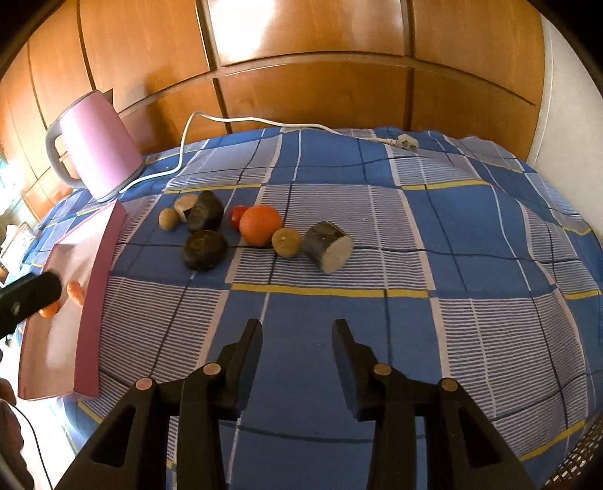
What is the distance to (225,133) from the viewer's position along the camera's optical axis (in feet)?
1.47

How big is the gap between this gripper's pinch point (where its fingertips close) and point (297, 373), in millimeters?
36

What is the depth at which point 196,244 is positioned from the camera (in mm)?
198

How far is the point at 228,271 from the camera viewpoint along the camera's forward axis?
202 mm

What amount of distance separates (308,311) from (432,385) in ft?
0.36

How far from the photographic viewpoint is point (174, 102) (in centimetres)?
38.2

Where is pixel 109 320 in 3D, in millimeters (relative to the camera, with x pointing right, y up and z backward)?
(-189, -58, -172)

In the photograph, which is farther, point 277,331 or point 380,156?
point 380,156

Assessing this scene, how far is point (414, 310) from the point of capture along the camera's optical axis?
0.16 m

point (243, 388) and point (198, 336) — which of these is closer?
point (243, 388)

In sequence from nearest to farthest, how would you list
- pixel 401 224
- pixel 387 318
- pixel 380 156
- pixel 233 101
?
pixel 387 318 < pixel 401 224 < pixel 380 156 < pixel 233 101

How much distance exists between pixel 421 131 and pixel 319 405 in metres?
0.51

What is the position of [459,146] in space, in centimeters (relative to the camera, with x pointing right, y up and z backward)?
(32.5, 23.2, -33.3)

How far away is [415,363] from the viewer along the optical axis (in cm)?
13.1

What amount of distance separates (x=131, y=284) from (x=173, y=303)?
7.2 cm

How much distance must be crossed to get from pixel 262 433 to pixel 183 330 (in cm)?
10.1

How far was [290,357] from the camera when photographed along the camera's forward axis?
0.15m

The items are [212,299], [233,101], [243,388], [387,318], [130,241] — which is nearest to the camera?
[243,388]

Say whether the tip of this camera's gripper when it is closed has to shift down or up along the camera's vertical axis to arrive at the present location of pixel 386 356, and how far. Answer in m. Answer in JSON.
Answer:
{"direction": "down", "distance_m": 0.026}

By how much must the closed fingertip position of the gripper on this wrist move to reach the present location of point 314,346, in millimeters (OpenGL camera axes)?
(11, -20, -20)

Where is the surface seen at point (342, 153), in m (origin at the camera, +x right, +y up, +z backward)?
(0.067, 0.158, -0.303)

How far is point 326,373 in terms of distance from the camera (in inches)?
5.35

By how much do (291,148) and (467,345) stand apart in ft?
1.15

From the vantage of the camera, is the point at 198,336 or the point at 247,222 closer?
the point at 198,336

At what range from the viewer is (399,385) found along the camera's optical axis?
64 mm

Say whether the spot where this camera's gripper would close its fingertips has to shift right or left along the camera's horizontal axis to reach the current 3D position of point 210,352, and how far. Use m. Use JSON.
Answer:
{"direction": "left", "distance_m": 0.064}

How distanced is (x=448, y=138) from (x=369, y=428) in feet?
1.70
